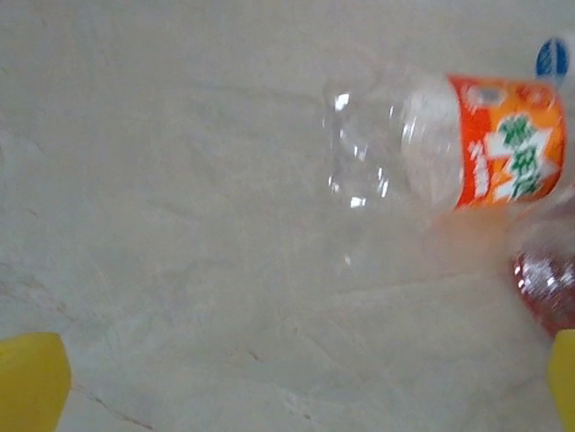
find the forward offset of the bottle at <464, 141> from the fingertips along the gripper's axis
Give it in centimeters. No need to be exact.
9
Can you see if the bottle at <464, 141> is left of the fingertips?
No.
